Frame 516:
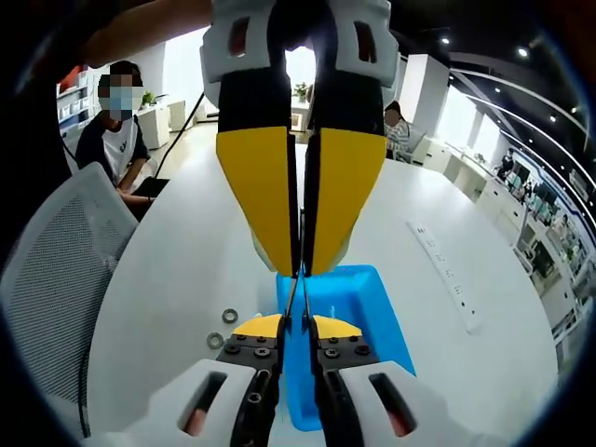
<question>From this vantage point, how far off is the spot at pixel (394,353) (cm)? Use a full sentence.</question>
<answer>From the viewpoint of this photo, the spot at pixel (394,353) is 16 centimeters away.</answer>
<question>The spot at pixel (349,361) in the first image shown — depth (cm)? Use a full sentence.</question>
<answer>The z-distance from the camera to the spot at pixel (349,361) in the first image shown is 6 centimeters.</answer>
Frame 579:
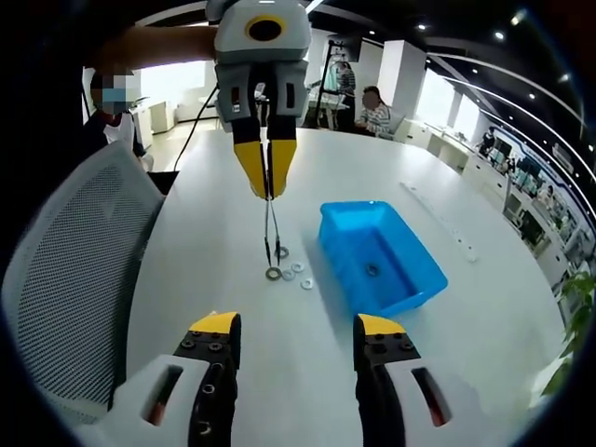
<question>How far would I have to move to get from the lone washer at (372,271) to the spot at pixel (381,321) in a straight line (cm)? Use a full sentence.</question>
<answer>Measured in 3D, the distance from the lone washer at (372,271) to the spot at pixel (381,321) is 17 centimeters.</answer>
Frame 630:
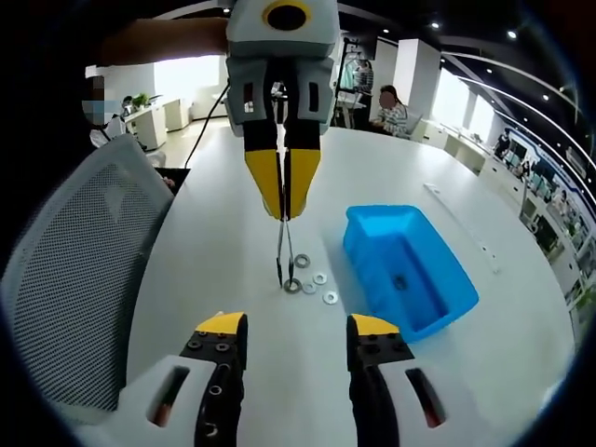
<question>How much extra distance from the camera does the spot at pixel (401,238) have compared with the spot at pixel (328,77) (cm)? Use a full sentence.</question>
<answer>With the spot at pixel (328,77) set to zero depth, the spot at pixel (401,238) sits at 15 centimeters.</answer>
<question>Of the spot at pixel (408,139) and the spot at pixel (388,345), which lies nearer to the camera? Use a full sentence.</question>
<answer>Comparing how far the spot at pixel (408,139) and the spot at pixel (388,345) are from the camera, the nearer is the spot at pixel (388,345).</answer>
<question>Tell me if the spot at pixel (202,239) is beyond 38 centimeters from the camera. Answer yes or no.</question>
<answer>No.</answer>
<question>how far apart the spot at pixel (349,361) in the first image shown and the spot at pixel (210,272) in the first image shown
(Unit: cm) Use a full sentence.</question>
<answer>The spot at pixel (349,361) in the first image shown and the spot at pixel (210,272) in the first image shown are 23 centimeters apart.</answer>
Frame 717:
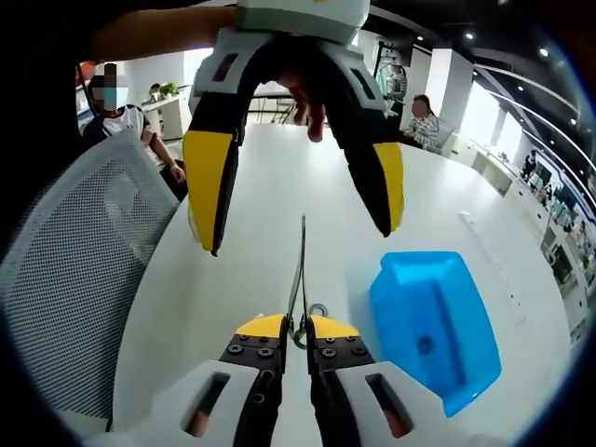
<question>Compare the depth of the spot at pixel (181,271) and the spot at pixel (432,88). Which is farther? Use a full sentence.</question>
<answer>From the camera's viewpoint, the farther of the spot at pixel (181,271) and the spot at pixel (432,88) is the spot at pixel (432,88).</answer>
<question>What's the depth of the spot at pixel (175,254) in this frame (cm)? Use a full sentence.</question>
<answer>The camera is separated from the spot at pixel (175,254) by 21 centimeters.</answer>
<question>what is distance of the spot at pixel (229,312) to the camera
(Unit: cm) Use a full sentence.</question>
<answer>The range from the camera to the spot at pixel (229,312) is 17 centimeters.</answer>
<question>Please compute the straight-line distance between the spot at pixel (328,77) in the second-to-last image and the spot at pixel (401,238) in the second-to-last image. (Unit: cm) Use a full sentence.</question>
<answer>The spot at pixel (328,77) in the second-to-last image and the spot at pixel (401,238) in the second-to-last image are 24 centimeters apart.</answer>
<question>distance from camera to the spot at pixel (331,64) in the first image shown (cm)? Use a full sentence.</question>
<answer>The range from the camera to the spot at pixel (331,64) in the first image shown is 5 centimeters.</answer>
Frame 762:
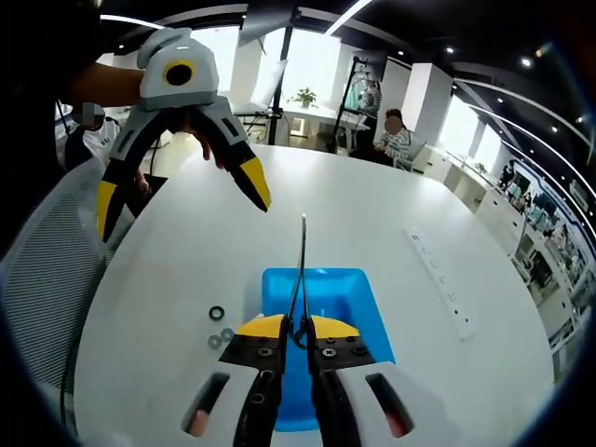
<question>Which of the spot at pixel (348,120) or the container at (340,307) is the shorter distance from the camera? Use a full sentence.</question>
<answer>Comparing how far the spot at pixel (348,120) and the container at (340,307) are from the camera, the nearer is the container at (340,307).</answer>
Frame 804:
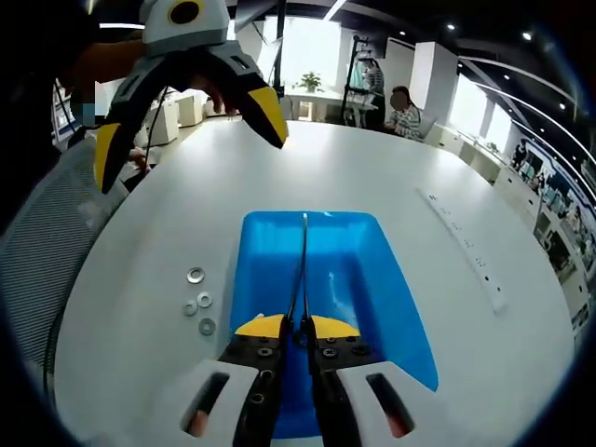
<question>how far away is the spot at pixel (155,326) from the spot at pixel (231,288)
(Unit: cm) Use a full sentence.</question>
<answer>The distance of the spot at pixel (231,288) from the spot at pixel (155,326) is about 9 centimeters.</answer>
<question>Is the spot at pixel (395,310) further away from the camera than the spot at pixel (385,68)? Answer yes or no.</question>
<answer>No.</answer>
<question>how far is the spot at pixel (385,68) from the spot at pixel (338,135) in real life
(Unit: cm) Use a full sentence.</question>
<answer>In the real scene, the spot at pixel (338,135) and the spot at pixel (385,68) are separated by 396 centimeters, point to point.</answer>
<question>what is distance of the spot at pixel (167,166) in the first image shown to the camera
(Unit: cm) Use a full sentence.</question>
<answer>The spot at pixel (167,166) in the first image shown is at a depth of 200 centimeters.</answer>
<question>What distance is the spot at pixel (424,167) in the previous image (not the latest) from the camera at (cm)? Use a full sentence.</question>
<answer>Looking through the camera, the spot at pixel (424,167) in the previous image (not the latest) is about 295 centimeters away.</answer>
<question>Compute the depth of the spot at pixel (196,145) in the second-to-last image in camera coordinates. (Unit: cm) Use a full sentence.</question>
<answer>The spot at pixel (196,145) in the second-to-last image sits 265 centimeters from the camera.</answer>
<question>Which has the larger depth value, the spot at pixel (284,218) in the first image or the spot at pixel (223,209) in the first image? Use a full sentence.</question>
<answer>Of the spot at pixel (284,218) in the first image and the spot at pixel (223,209) in the first image, the camera is farther from the spot at pixel (223,209) in the first image.</answer>
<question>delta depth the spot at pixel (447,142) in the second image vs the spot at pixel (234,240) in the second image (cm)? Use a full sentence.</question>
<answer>The depth of the spot at pixel (447,142) in the second image exceeds that of the spot at pixel (234,240) in the second image by 193 centimeters.</answer>
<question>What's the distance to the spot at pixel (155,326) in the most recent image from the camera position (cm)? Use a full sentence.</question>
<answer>Looking through the camera, the spot at pixel (155,326) in the most recent image is about 13 centimeters away.</answer>
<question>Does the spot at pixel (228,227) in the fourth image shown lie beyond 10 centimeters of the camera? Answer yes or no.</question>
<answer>Yes.</answer>
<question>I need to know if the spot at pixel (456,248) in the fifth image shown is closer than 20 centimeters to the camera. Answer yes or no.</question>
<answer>No.</answer>
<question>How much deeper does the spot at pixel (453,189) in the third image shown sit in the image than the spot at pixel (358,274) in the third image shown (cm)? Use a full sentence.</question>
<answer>Relative to the camera, the spot at pixel (453,189) in the third image shown is deeper than the spot at pixel (358,274) in the third image shown by 24 centimeters.</answer>
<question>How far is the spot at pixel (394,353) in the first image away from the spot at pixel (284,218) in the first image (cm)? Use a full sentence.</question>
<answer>The actual distance between the spot at pixel (394,353) in the first image and the spot at pixel (284,218) in the first image is close to 20 centimeters.</answer>
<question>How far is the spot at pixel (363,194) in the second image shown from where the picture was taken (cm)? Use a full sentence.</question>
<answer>In camera coordinates, the spot at pixel (363,194) in the second image shown has a depth of 41 centimeters.</answer>
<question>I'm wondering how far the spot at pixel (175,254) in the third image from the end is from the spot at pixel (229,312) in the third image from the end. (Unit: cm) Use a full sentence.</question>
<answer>The distance of the spot at pixel (229,312) in the third image from the end from the spot at pixel (175,254) in the third image from the end is about 11 centimeters.</answer>
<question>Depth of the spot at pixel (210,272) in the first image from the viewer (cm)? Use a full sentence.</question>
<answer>The z-distance from the camera to the spot at pixel (210,272) in the first image is 25 centimeters.</answer>
